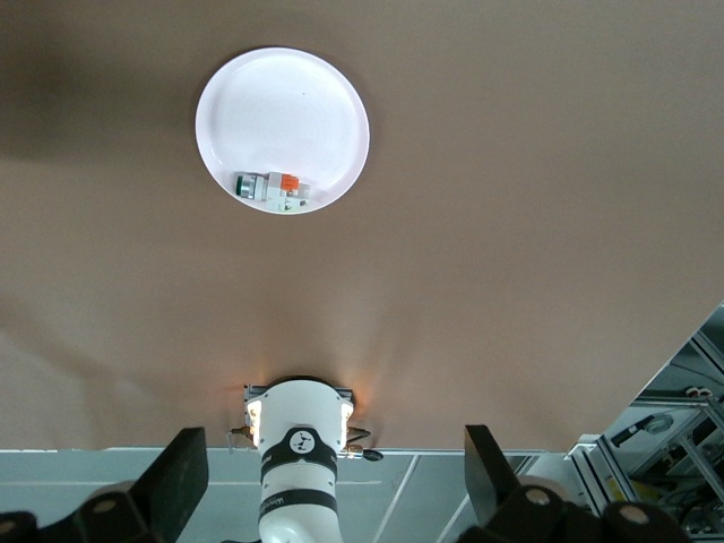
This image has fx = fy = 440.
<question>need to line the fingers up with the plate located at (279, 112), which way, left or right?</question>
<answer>left</answer>
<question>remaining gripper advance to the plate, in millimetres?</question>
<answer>approximately 329 mm</answer>
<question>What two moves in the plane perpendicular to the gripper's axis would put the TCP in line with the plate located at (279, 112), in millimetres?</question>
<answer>left by 76 mm, then up by 195 mm</answer>
